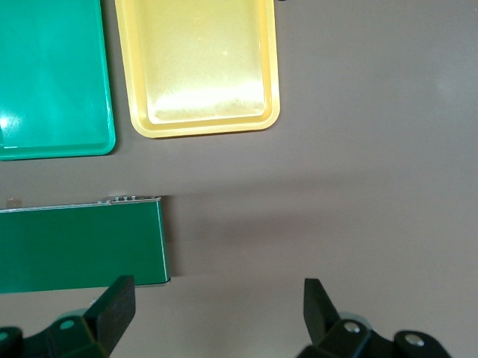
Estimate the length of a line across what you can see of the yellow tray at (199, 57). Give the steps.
Actual size: about 26.2 cm
Edge pixels: (125, 69), (276, 59)
Size in pixels = sqrt((276 - 125)^2 + (69 - 59)^2) = 151 px
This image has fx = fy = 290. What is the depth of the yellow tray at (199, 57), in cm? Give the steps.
Distance from the camera = focal length * actual size / size in pixels = 290 * 26.2 / 151 = 50.3 cm
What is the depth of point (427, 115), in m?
0.536
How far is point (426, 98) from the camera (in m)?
0.531
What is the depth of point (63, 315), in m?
0.595
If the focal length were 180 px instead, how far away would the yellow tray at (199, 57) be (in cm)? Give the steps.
Distance from the camera = focal length * actual size / size in pixels = 180 * 26.2 / 151 = 31.2 cm
